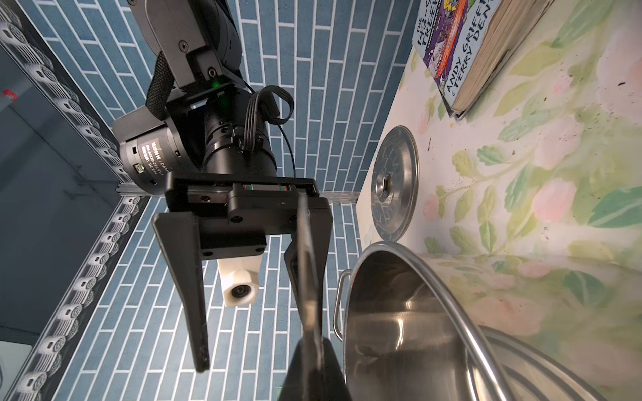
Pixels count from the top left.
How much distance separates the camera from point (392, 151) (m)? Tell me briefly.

Estimated at 0.523 m.

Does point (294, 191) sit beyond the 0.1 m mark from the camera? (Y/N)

Y

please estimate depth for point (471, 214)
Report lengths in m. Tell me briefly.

Its depth is about 0.301 m.

